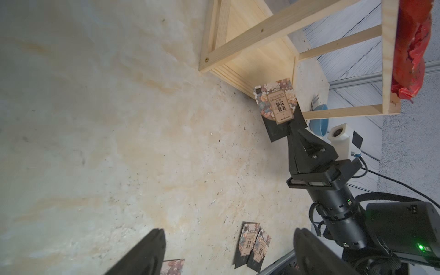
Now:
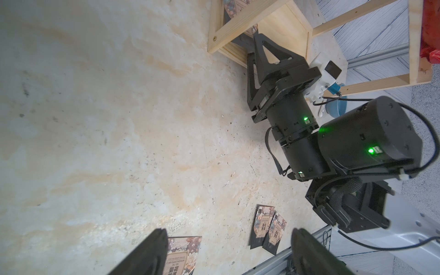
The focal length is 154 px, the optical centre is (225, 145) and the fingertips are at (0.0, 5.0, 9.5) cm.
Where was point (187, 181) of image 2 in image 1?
[171, 201]
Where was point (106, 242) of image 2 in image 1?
[76, 273]
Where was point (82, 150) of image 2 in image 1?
[56, 172]
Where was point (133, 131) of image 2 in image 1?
[115, 150]
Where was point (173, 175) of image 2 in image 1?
[157, 195]
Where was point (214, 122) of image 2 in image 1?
[202, 140]
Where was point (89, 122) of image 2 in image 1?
[66, 142]
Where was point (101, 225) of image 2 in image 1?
[71, 255]
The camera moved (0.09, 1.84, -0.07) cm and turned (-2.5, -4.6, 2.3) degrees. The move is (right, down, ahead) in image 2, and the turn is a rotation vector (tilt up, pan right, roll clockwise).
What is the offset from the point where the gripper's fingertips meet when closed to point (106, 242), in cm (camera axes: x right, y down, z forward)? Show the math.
In image 1: (76, 273)
Lens distortion: small
With the camera's turn undone = (76, 273) rotated by (2.5, 4.6, -2.3) degrees = (107, 259)
Parallax in y = 259 - 242 = 17 px
Pixels from centre = 259 - 145 = 114 px
Depth = (focal length * move down - pixels from centre * move ahead) / parallax = (154 * 1.84 - 114 * (-0.07)) / 17 = (283.36 - (-7.98)) / 17 = 291.34 / 17 = 17.1 cm
Right of the camera: about -13.3 cm
Down from the camera: about 10.0 cm
Offset = (right, down, depth) - fingertips = (-13.3, 10.0, 17.1) - (0.0, 5.0, 9.5) = (-13.3, 5.0, 7.6) cm
If I closed now, would that point be between the fingertips? no
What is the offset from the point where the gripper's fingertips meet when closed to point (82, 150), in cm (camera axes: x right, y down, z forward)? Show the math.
In image 1: (56, 172)
Lens distortion: small
With the camera's turn undone = (56, 172) rotated by (2.5, 4.6, -2.3) degrees = (83, 169)
Parallax in y = 169 - 150 = 19 px
Pixels from centre = 169 - 145 = 24 px
Depth = (focal length * move down - pixels from centre * move ahead) / parallax = (154 * 1.84 - 24 * (-0.07)) / 19 = (283.36 - (-1.68)) / 19 = 285.04 / 19 = 15.0 cm
Right of the camera = (x - centre x) * depth / focal length = (82 - 225) * 15.0 / 154 = -13.9 cm
Down from the camera = (y - centre y) * depth / focal length = (150 - 145) * 15.0 / 154 = 0.5 cm
Offset = (right, down, depth) - fingertips = (-13.9, 0.5, 15.0) - (0.0, 5.0, 9.5) = (-13.9, -4.5, 5.5) cm
If I closed now, would that point be between the fingertips? no
